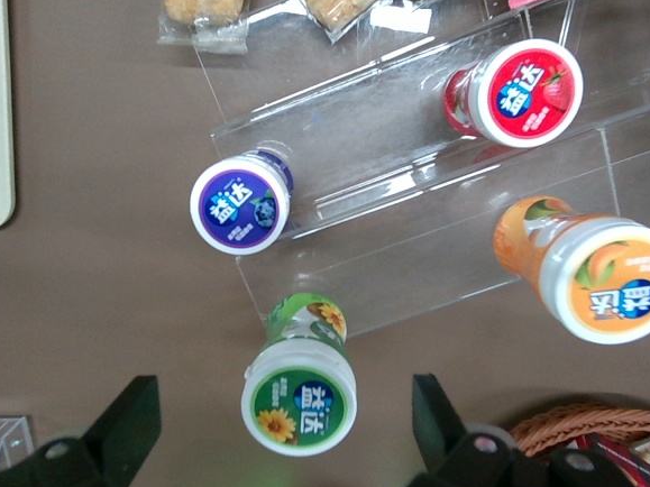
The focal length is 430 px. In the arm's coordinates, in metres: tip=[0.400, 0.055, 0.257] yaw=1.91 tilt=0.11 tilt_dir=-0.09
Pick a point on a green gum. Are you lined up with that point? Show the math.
Green gum: at (301, 377)
Going straight down, the gripper lands at: (320, 222)
Error right in the image ≈ 0.000 m
Error up in the image ≈ -0.023 m
Image right, in the arm's axes = (cos(yaw), sin(yaw)) = (cos(1.91), sin(1.91)) = (-0.333, 0.943)
Image up, in the arm's axes = (-sin(yaw), cos(yaw)) = (-0.943, -0.333)
Move = error right × image right + error up × image up = 0.000 × (-0.333, 0.943) + (-0.023) × (-0.943, -0.333) = (0.022, 0.008) m
New position = tip + move = (0.400, 0.055) + (0.022, 0.008) = (0.422, 0.063) m
Length of the move = √(0.022² + 0.008²) = 0.023 m
Lined up (within 0.02 m)? 0.023 ≥ 0.02, so no
